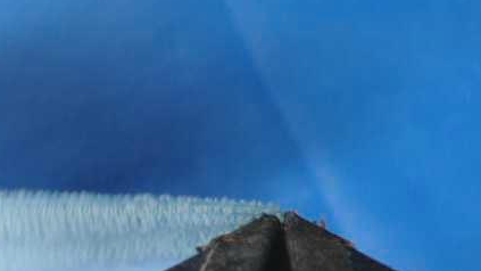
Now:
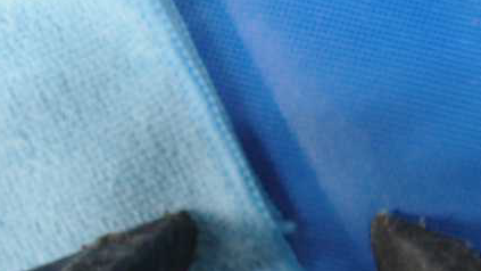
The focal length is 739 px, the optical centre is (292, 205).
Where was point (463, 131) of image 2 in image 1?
[393, 223]
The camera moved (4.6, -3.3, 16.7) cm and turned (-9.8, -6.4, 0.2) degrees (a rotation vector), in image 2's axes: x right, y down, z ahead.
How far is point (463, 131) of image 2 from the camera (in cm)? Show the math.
Same point in image 1: (393, 223)
Lens distortion: small
Corrected for the turn = (393, 223) rotated by (9.8, 6.4, -0.2) degrees = (480, 94)
Parallax in y = 94 - 131 = -37 px
Pixels from centre = 94 - 205 = -111 px
Depth = (focal length * move down - pixels from centre * move ahead) / parallax = (739 * (-3.3) - (-111) * 16.7) / (-37) = (-2438.7 - (-1853.7)) / (-37) = -585 / (-37) = 15.8 cm
